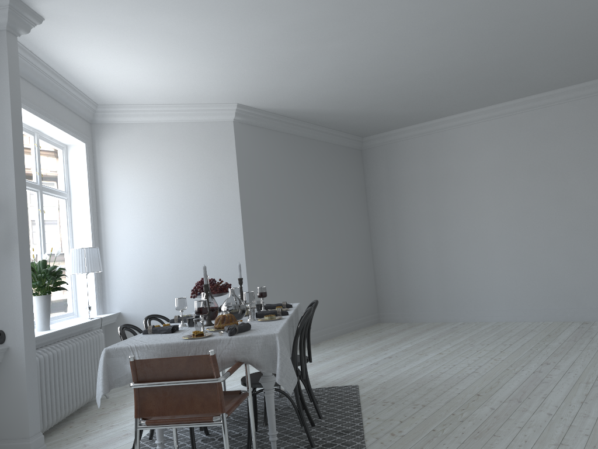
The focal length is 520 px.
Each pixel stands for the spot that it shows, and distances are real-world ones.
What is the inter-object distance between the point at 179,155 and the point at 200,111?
0.62 meters

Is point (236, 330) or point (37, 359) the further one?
point (37, 359)

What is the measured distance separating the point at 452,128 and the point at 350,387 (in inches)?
205

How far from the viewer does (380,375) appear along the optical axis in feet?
17.4

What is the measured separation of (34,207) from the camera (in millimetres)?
5319

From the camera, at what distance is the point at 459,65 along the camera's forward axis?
20.0 feet

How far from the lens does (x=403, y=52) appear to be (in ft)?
18.1

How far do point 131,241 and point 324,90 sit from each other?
3.05 m

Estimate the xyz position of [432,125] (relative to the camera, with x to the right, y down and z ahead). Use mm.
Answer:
(2228, -1643, 8646)

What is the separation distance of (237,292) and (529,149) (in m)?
5.38

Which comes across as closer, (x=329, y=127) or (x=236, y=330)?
(x=236, y=330)

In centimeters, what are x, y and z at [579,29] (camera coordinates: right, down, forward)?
(290, -202, 537)

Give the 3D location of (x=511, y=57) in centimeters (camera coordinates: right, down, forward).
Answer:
(246, -193, 600)

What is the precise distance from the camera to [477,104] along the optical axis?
312 inches

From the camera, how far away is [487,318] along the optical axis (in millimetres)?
8176

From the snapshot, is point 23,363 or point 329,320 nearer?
point 23,363

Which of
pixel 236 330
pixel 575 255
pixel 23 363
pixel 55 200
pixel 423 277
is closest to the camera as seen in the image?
pixel 236 330

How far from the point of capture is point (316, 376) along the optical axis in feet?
18.2

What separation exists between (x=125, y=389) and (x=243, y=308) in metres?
2.71

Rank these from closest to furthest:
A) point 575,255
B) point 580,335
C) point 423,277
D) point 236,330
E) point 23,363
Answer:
point 236,330
point 23,363
point 580,335
point 575,255
point 423,277

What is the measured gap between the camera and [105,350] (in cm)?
304

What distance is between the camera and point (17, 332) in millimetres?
3710

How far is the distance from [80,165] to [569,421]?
18.2ft
